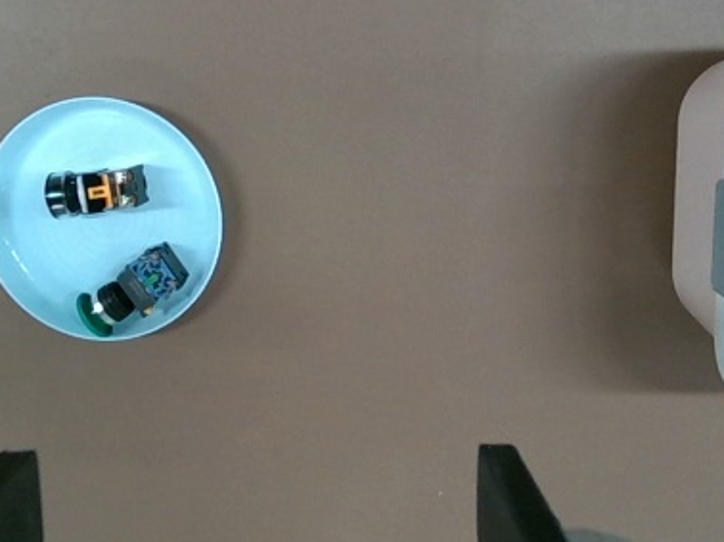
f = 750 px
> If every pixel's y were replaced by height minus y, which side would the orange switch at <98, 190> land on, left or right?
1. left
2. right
1
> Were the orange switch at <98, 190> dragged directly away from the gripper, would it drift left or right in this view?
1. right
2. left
2
